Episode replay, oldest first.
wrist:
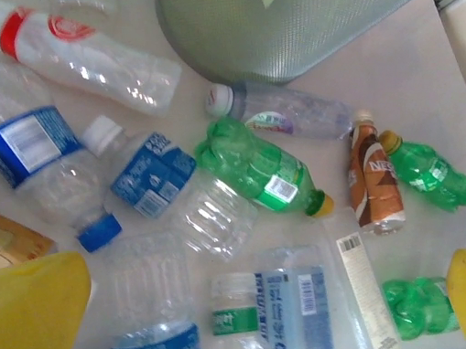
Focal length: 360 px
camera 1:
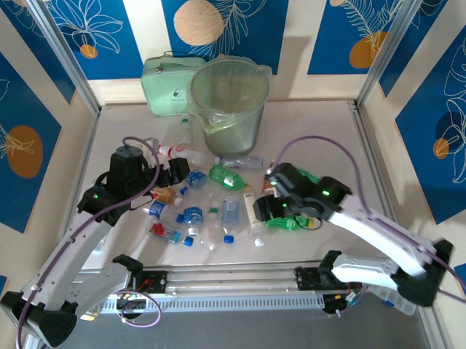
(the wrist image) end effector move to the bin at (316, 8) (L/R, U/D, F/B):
right 4.1 cm, up 3.9 cm, forward 23.9 cm
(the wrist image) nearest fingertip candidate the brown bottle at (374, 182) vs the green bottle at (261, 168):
the green bottle
